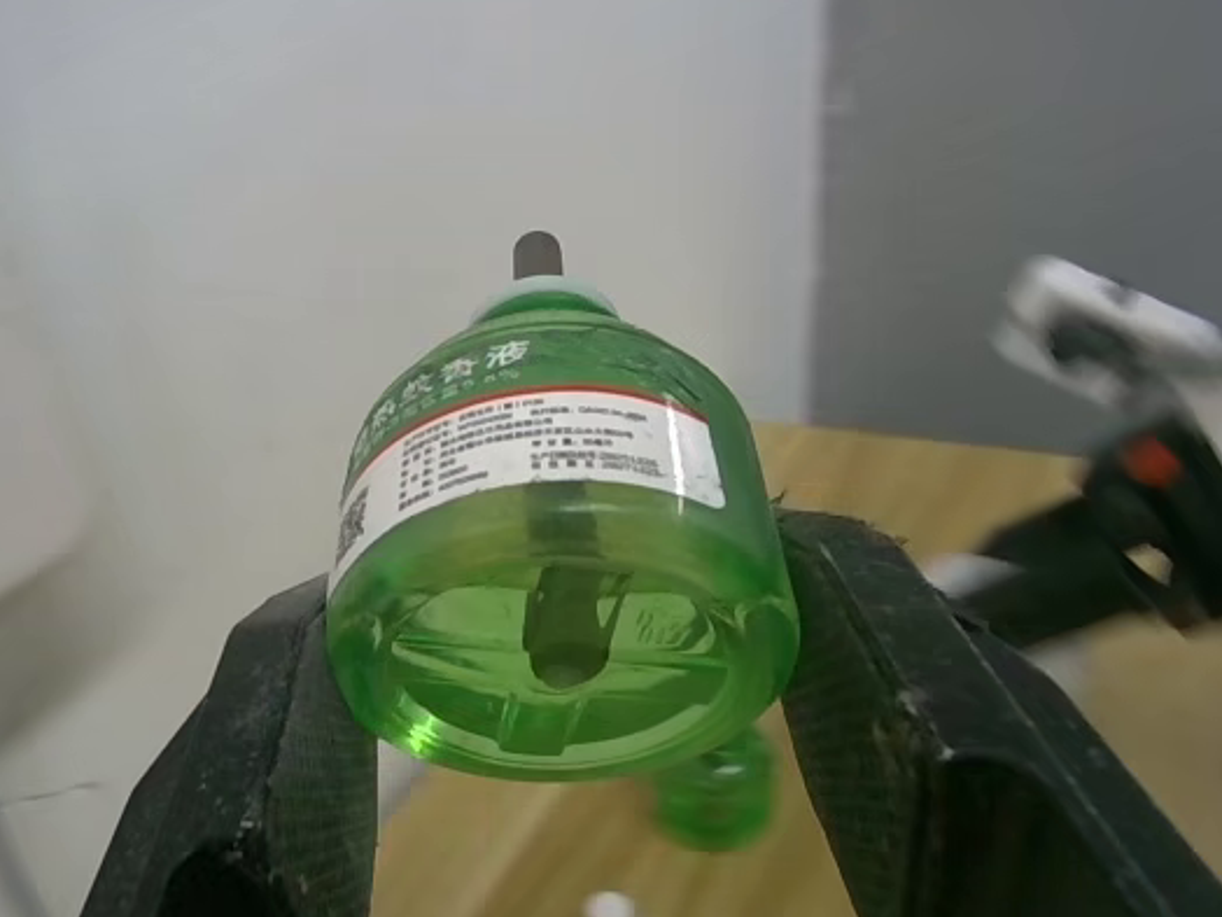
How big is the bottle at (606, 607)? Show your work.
Physical span ≈ 4.9 cm
Edge pixels: (374, 408), (744, 726)
Apparent span = √((744 - 374)² + (726 - 408)²) = 488 px
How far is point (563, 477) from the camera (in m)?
0.08
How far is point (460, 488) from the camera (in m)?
0.08
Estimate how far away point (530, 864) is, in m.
0.31
